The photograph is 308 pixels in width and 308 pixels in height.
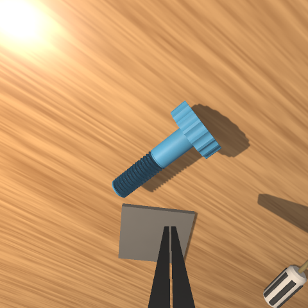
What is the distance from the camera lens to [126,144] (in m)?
0.190

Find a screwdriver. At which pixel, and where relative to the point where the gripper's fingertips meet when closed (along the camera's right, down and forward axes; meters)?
(288, 283), offset (0.159, 0.119, 0.134)

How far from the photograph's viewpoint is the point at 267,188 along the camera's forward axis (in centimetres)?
20.3

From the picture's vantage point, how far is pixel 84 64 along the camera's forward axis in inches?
6.44

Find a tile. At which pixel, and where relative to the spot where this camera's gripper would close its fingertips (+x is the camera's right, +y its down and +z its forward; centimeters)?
[149, 229], offset (-1.3, 4.6, 12.4)

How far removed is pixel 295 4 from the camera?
14.0 centimetres

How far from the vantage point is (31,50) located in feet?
0.529

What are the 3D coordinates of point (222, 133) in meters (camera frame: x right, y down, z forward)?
(0.065, -0.019, 0.182)

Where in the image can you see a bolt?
[169, 151]

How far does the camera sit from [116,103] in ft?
0.574

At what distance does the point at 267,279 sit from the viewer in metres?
0.261

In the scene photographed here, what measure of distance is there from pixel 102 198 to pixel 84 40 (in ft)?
0.494

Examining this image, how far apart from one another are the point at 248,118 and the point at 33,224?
0.854 ft

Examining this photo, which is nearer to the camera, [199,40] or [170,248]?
[199,40]

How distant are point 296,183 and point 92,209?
0.223m

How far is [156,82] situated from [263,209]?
0.587 ft

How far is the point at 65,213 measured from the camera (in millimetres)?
227

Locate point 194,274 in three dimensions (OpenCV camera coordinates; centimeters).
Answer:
(5.4, 16.1, 26.1)

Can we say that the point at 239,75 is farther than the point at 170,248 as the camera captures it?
No

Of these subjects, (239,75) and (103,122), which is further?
(103,122)
